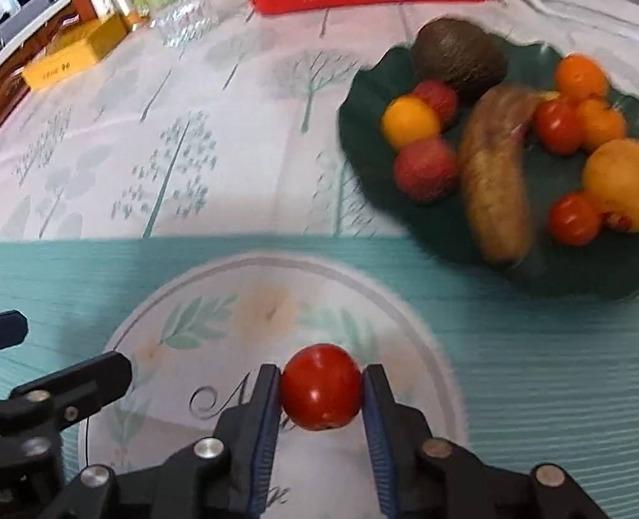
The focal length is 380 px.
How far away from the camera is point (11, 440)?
6.3cm

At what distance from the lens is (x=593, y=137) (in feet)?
0.611

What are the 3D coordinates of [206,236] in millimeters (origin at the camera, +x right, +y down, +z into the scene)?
(-69, -14, 224)

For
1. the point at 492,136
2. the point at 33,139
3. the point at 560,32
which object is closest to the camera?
the point at 492,136

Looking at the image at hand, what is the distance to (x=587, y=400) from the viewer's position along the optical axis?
13.8 cm

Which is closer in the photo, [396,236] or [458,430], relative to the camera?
[458,430]

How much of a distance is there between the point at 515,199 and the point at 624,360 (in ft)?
0.336

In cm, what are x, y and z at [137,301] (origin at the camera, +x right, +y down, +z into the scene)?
(-10.9, 2.5, 20.9)

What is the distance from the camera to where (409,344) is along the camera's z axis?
6.71 inches

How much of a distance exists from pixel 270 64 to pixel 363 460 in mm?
325

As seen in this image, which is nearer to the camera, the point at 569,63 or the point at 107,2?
the point at 569,63

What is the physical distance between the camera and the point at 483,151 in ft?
0.567

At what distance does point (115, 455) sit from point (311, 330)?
0.128m

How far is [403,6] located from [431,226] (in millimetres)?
327

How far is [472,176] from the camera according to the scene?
0.566 feet

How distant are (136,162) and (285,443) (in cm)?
24.5

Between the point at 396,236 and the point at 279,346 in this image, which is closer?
the point at 279,346

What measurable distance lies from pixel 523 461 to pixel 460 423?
3.6cm

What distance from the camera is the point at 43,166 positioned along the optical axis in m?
0.320

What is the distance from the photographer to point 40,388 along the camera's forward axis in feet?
0.295

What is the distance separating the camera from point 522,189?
0.525ft

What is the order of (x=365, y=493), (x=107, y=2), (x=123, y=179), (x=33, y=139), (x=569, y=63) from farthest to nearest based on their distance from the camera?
(x=107, y=2) > (x=33, y=139) > (x=123, y=179) > (x=569, y=63) > (x=365, y=493)

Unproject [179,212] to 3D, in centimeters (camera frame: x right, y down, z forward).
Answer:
(-9.2, -3.2, 24.0)
